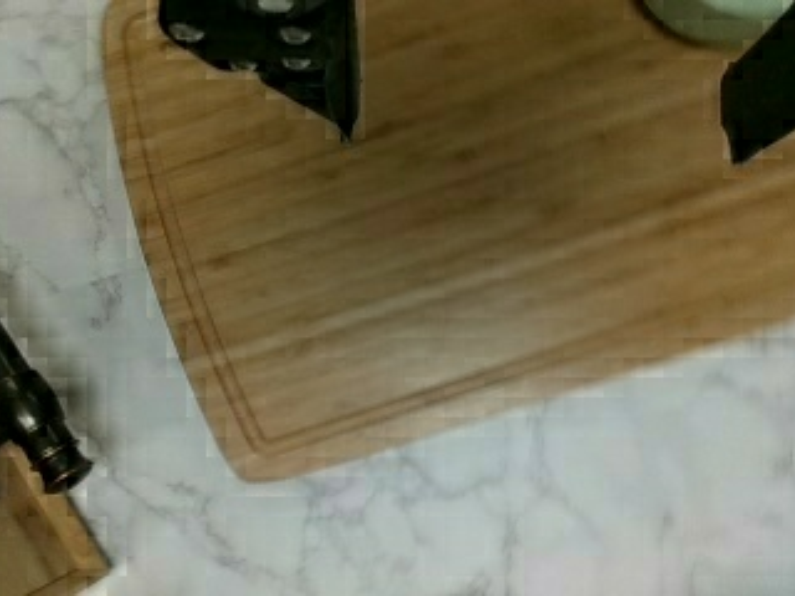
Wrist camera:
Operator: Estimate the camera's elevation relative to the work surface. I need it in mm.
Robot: roughly 439 mm
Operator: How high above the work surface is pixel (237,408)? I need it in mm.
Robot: roughly 15 mm
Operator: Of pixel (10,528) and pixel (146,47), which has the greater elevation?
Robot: pixel (10,528)
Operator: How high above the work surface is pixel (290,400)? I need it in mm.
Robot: roughly 15 mm
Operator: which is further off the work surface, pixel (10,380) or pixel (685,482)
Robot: pixel (10,380)
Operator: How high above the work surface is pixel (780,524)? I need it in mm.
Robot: roughly 0 mm
